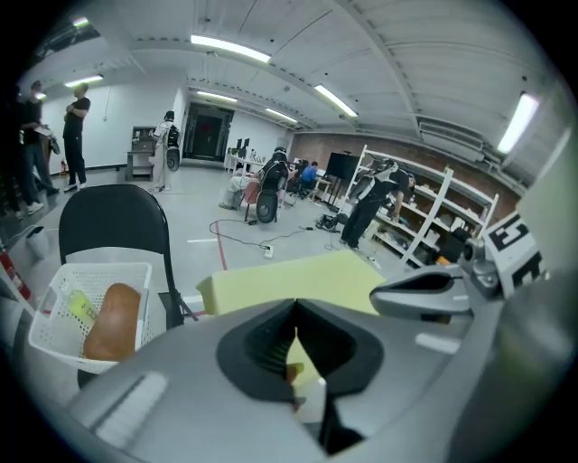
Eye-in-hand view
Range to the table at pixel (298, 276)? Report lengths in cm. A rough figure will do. 65 cm
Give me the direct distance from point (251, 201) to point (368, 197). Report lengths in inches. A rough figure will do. 63 in
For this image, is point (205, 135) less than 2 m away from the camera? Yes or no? No
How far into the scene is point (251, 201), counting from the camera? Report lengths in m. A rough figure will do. 1.80 m
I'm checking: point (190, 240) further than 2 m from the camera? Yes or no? No
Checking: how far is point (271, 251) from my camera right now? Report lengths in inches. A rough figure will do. 55 in
